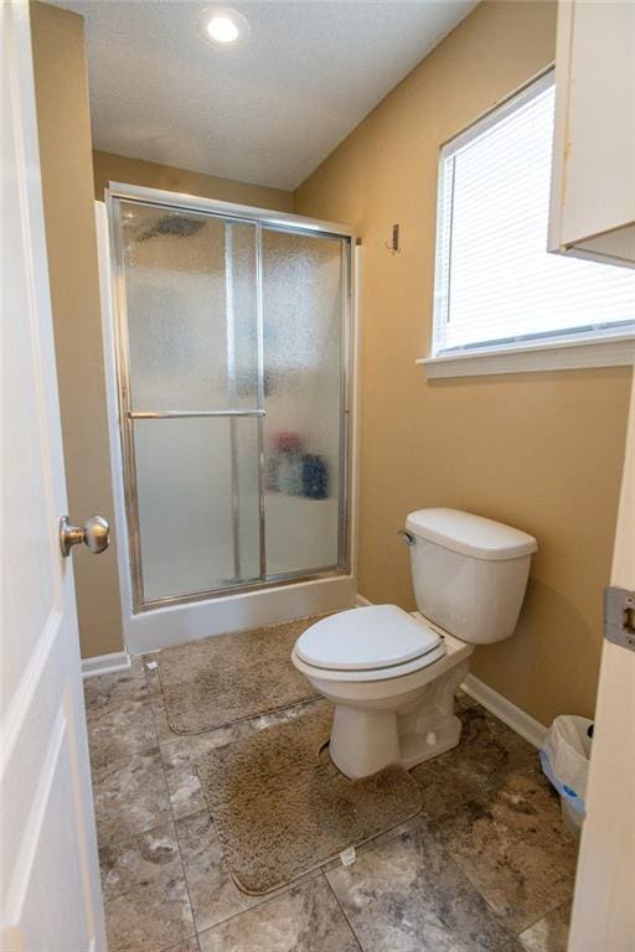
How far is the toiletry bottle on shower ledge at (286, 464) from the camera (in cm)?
242.4
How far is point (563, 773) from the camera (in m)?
1.22
